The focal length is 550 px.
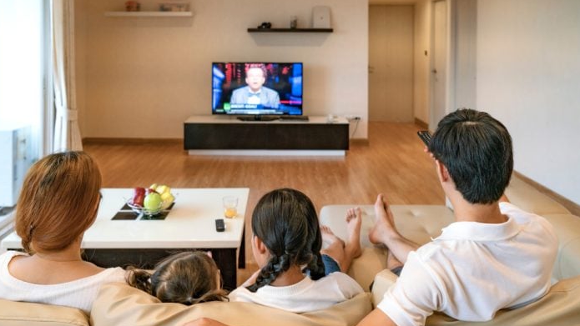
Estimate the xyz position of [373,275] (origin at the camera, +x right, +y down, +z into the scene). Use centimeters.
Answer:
(33, 44, 219)

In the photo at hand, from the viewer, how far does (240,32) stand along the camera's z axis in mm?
7688

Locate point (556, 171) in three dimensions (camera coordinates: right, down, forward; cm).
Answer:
(238, 7, 496)

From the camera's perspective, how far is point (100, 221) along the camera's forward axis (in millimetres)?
2732

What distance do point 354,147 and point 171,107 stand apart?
2.67 meters

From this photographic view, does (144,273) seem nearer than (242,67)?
Yes

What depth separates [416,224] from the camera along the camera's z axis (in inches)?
110

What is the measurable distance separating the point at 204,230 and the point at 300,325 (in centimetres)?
151

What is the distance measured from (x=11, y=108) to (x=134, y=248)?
2590mm

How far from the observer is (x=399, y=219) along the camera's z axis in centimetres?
285

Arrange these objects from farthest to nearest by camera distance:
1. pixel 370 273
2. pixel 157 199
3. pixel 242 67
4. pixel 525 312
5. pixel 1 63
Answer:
pixel 242 67, pixel 1 63, pixel 157 199, pixel 370 273, pixel 525 312

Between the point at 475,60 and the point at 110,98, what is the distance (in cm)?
517

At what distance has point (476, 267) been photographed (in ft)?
3.87

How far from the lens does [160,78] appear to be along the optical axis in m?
7.85

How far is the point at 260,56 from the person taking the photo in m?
7.72

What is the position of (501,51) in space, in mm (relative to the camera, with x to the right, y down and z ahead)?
(2388, -1260, 6249)

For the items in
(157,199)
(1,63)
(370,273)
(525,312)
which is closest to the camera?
(525,312)

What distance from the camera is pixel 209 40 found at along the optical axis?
772 cm

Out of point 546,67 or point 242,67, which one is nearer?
point 546,67

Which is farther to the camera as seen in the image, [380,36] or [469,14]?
[380,36]

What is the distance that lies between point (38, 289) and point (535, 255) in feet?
3.70

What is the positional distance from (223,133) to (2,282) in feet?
19.6

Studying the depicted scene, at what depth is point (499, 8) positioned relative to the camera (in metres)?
6.34
